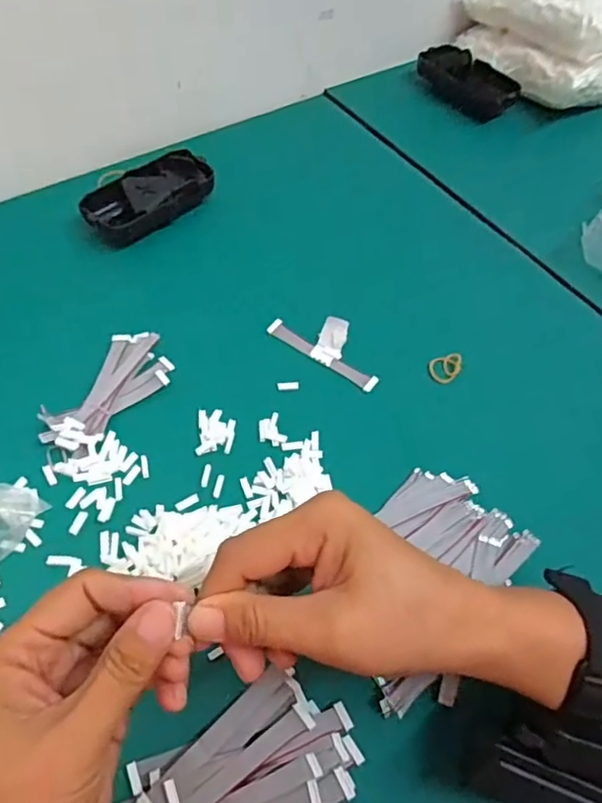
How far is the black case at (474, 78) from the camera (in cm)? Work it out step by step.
Edge pixels: (420, 52), (506, 109)
Real size ≈ 10.6 cm
Apparent size = √((506 − 420)² + (109 − 52)²) = 103 px
Focal length ≈ 590 px
Distance = focal length × real size ÷ apparent size = 590 × 10.6 ÷ 103 = 60.7 cm
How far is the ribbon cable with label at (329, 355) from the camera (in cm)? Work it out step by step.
Edge pixels: (273, 320), (378, 383)
Real size ≈ 8.7 cm
Apparent size = √((378 − 273)² + (383 − 320)²) = 122 px
Distance = focal length × real size ÷ apparent size = 590 × 8.7 ÷ 122 = 42.1 cm
